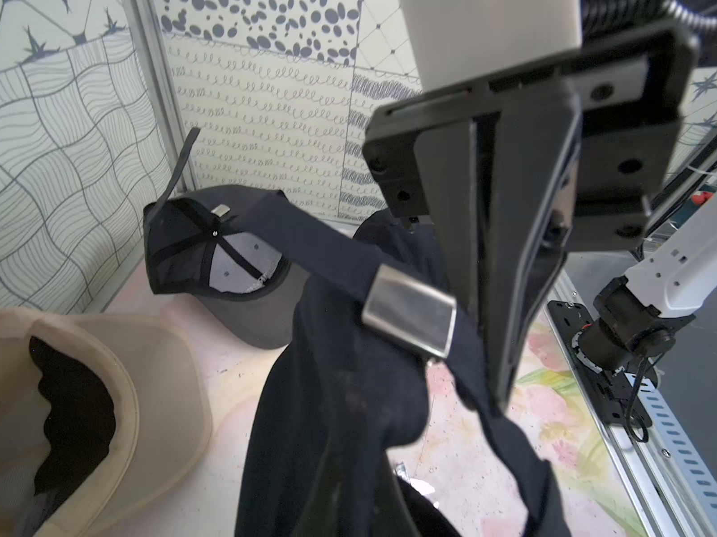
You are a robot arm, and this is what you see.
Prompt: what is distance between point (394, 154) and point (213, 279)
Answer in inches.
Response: 17in

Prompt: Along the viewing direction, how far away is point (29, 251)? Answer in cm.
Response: 35cm

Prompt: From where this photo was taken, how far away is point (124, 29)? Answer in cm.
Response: 45cm

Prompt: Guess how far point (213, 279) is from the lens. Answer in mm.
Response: 483mm

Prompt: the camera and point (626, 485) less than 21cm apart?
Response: nope

